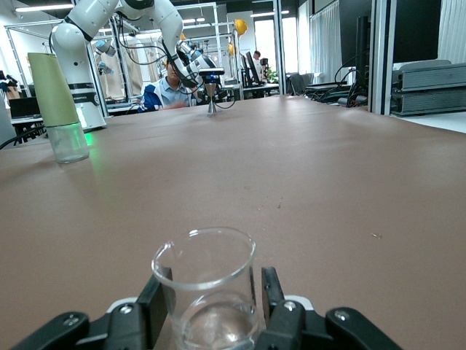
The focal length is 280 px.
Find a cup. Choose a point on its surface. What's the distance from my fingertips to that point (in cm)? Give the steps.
Where the fingertips would meet: at (216, 279), depth: about 16.4 cm
Cup: at (207, 284), depth: about 11.9 cm
Forward = object depth - fingertip depth = 11.9 - 16.4 = -4.5 cm
Right of the fingertips: about -0.1 cm
Down from the fingertips: about -1.4 cm
Distance = sqrt(forward^2 + right^2 + down^2) = sqrt((-4.5)^2 + (-0.1)^2 + (-1.4)^2) = 4.7 cm
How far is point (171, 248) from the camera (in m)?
0.152
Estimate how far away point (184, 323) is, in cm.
13.4
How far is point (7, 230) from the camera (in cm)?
33.1
